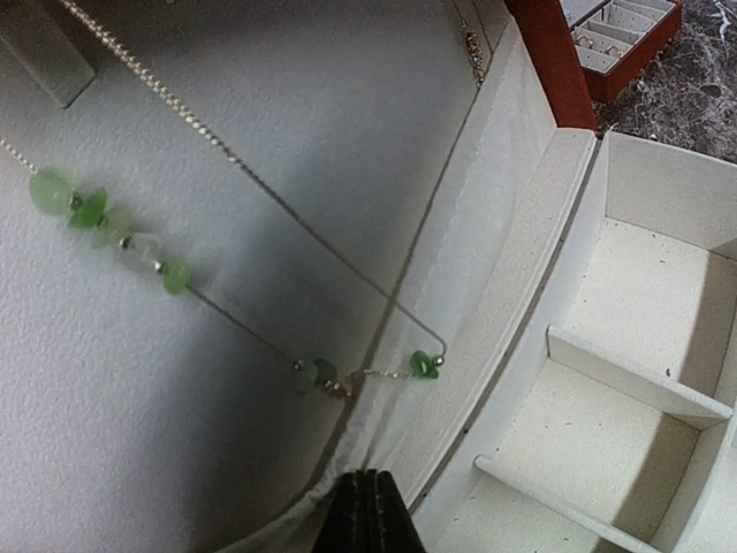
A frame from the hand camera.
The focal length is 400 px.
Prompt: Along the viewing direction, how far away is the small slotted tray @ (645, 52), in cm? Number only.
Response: 20.9

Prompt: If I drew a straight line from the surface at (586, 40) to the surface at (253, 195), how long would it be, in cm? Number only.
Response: 29.3

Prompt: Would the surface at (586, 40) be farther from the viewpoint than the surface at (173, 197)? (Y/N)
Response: Y

